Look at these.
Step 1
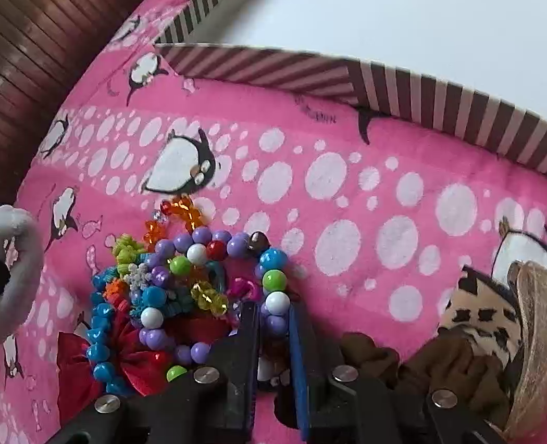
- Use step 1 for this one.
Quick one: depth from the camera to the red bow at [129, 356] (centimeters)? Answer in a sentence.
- The camera is 12.7 cm from the red bow at [129, 356].
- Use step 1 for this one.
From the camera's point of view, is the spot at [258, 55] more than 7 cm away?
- yes
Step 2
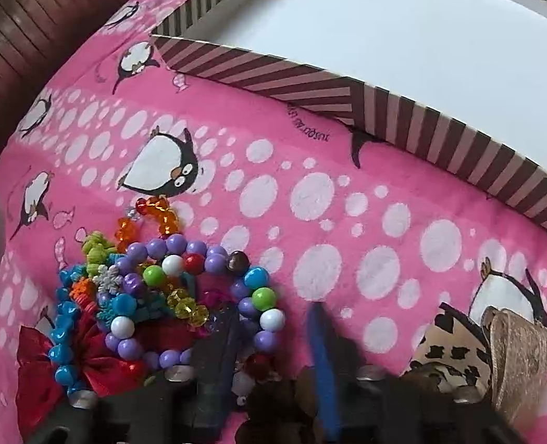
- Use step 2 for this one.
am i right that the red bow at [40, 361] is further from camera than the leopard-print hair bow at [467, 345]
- yes
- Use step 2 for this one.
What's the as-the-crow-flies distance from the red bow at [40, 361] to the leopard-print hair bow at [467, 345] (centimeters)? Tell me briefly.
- Close to 18.7 cm.
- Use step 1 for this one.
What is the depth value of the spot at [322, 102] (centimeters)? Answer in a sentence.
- The depth is 16.3 cm.
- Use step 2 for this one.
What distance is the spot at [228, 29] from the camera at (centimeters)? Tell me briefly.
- Approximately 21.1 cm.
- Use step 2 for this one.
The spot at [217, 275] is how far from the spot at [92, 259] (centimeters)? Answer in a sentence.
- They're about 5.7 cm apart.
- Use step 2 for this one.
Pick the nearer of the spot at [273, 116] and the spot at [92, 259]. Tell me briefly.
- Going with the spot at [92, 259].
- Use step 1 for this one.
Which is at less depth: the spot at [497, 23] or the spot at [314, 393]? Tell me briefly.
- The spot at [314, 393], it seems.
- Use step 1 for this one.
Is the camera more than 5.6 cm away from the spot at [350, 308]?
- yes
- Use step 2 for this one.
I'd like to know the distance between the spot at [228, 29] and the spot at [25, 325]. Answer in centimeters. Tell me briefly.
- Close to 25.1 cm.
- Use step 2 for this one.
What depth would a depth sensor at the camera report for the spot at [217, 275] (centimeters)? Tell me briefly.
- 13.2 cm.
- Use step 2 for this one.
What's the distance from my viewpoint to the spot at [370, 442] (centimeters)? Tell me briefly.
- 6.1 cm.
